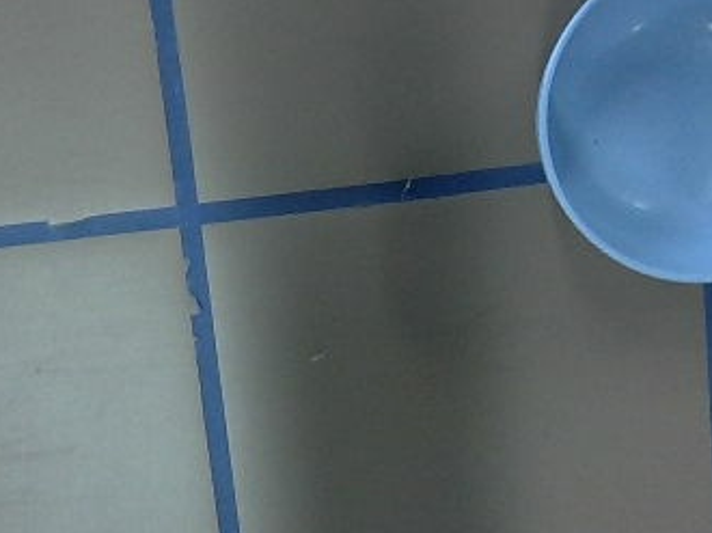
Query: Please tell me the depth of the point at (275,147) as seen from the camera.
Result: Depth: 0.451 meters.
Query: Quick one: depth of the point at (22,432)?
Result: Roughly 0.457 meters.
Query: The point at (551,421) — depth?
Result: Roughly 0.484 meters.
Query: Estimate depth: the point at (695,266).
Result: It's about 0.430 meters away.
